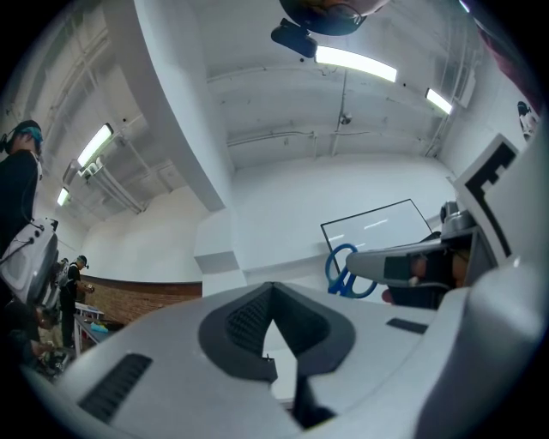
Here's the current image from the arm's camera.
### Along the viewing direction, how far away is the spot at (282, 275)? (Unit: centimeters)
123.4 cm.

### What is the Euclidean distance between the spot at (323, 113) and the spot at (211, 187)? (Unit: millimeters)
roughly 2038 mm

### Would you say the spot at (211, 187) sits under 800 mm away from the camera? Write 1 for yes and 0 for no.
0

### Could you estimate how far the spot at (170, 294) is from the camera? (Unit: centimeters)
Estimated at 118.6 cm.

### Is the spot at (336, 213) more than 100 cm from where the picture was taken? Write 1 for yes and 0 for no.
1

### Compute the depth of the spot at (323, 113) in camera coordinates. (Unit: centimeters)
That's 166.3 cm.

